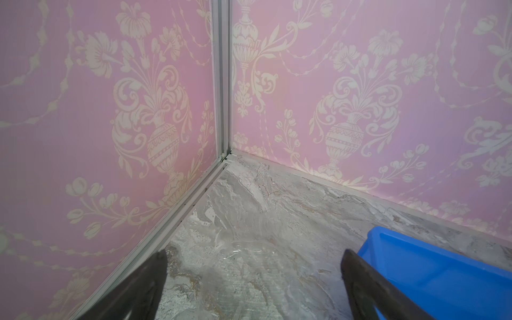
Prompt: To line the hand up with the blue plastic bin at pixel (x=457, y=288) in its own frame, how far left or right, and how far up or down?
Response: Move 30.3 centimeters to the right and 19.5 centimeters down.

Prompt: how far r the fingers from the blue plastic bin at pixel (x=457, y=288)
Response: Looks like 37.2 centimeters.

